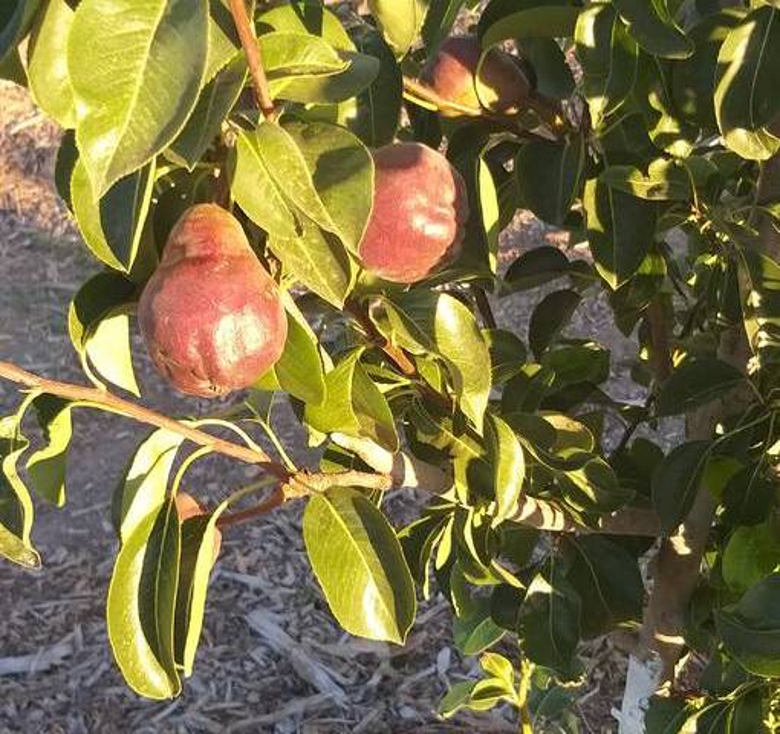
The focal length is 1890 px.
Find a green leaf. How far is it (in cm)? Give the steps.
Pixel: (146, 603)
Opposite edges: (144, 696), (165, 477)
Size in the image = √((165 - 144)² + (696 - 477)²) = 220 px
Real size ≈ 10.9 cm
Depth = focal length × real size / size in the image = 1890 × 10.9 / 220 = 93.6 cm
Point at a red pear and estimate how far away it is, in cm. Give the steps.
Pixel: (211, 308)
Opposite edges: (202, 204), (219, 395)
Size in the image = √((219 - 202)² + (395 - 204)²) = 192 px
Real size ≈ 8.4 cm
Depth = focal length × real size / size in the image = 1890 × 8.4 / 192 = 82.7 cm
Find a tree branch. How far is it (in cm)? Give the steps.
Pixel: (526, 509)
Opposite edges: (334, 442), (658, 534)
Size in the image = √((658 - 334)² + (534 - 442)²) = 337 px
Real size ≈ 19.1 cm
Depth = focal length × real size / size in the image = 1890 × 19.1 / 337 = 107.1 cm
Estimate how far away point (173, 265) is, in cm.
83.3
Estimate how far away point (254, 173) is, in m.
0.82
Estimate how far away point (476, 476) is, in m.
1.06
